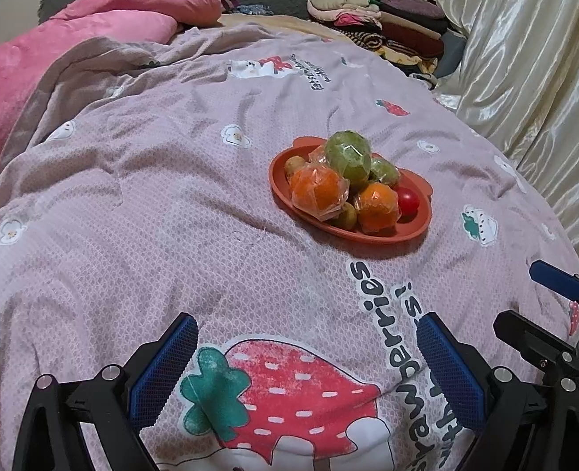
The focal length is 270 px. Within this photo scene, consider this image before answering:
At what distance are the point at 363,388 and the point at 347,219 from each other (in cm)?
13.0

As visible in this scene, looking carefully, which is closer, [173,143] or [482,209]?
[173,143]

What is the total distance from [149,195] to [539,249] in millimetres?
486

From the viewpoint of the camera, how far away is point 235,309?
0.17m

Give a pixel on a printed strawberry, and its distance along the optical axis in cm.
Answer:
(289, 398), 13.9 cm

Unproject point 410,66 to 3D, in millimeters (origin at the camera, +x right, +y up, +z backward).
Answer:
(764, 1106, -1394)

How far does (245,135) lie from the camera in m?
0.28

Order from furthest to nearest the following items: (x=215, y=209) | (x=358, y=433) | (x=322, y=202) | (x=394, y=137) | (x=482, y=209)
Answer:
1. (x=394, y=137)
2. (x=482, y=209)
3. (x=215, y=209)
4. (x=322, y=202)
5. (x=358, y=433)

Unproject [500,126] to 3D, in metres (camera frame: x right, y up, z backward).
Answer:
(1.153, 0.622, -1.087)

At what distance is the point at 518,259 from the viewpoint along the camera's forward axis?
0.25m

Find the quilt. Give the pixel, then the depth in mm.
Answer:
(129, 234), 180 mm

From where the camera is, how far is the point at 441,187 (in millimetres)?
282

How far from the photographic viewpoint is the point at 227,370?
14.5 cm

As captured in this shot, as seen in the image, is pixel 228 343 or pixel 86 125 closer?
pixel 228 343

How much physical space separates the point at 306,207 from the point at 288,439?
0.504ft

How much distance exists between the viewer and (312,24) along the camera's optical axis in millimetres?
1252

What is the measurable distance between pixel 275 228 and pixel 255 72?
37.1 centimetres

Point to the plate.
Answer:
(399, 237)

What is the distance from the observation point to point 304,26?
1.08m

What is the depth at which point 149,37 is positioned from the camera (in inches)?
16.42
